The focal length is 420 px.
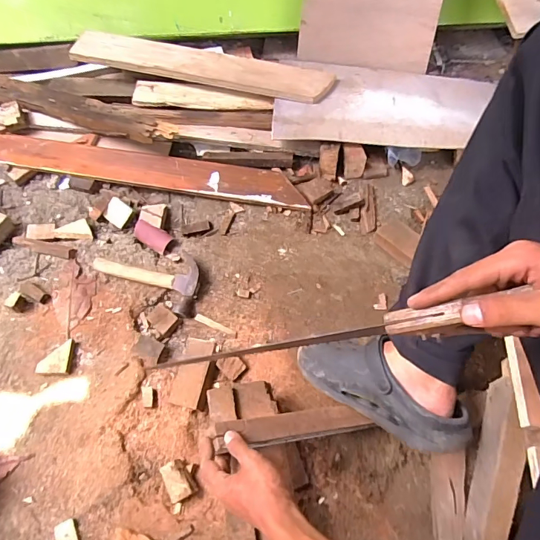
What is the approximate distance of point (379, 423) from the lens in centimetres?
59.6

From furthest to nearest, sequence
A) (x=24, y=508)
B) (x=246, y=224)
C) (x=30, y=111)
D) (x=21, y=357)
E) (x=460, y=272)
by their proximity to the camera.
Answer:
(x=30, y=111), (x=246, y=224), (x=21, y=357), (x=24, y=508), (x=460, y=272)

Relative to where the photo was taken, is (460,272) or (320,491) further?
(320,491)

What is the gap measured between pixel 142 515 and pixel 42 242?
1.893 ft

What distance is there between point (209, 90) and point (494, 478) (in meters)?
0.917

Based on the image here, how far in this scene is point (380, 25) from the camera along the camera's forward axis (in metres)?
1.019

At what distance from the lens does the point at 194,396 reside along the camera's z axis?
0.715 m

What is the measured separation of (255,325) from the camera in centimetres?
77.9

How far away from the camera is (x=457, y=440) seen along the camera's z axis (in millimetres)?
518

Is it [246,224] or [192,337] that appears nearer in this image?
[192,337]

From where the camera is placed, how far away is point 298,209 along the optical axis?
2.923 feet

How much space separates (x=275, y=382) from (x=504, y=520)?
367mm

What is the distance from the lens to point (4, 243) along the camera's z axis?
0.886 m

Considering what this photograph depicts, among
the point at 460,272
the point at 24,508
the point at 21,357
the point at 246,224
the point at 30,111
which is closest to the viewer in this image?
the point at 460,272

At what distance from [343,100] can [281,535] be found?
88.0 centimetres

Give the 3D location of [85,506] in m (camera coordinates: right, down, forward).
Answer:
(-0.287, 0.366, 0.639)

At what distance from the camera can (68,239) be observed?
2.882ft

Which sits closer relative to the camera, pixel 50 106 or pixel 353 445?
pixel 353 445

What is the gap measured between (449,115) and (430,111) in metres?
0.044

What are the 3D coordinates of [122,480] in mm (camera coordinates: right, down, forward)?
(-235, 335, 658)

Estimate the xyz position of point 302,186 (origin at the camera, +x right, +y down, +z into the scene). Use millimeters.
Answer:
(70, -180, 908)

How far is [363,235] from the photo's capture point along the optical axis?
870 mm

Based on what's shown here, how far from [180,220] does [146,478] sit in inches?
20.30
